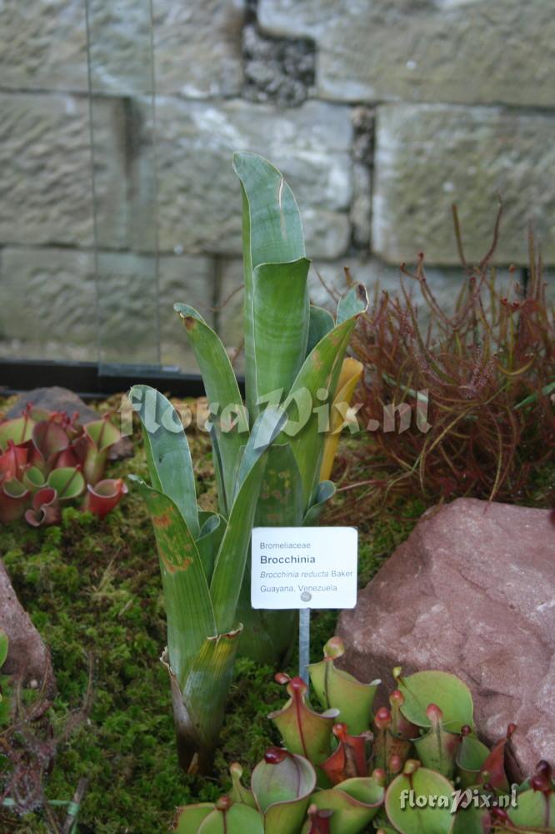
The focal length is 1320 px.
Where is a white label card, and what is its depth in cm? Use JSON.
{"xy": [304, 567], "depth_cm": 109.9}
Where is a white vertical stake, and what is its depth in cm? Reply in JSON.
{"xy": [304, 643], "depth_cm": 111.1}
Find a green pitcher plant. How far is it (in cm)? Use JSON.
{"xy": [244, 459], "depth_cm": 102.3}
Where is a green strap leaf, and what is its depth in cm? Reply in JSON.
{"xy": [263, 238], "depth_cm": 110.6}
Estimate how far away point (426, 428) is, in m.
1.301
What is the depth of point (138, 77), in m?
1.645
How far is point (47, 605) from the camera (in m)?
1.268
